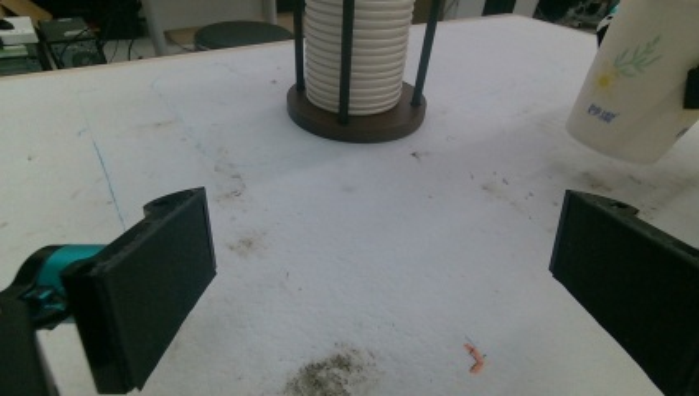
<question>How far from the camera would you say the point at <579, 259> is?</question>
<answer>3 in.</answer>
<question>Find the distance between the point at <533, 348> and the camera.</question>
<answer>5 in.</answer>
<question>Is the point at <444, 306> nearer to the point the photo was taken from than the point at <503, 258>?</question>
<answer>Yes.</answer>
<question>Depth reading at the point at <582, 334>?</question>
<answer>6 in.</answer>
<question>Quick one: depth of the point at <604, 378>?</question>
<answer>5 in.</answer>
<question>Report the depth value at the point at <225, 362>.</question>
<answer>5 in.</answer>
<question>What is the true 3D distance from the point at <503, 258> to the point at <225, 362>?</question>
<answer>5 in.</answer>
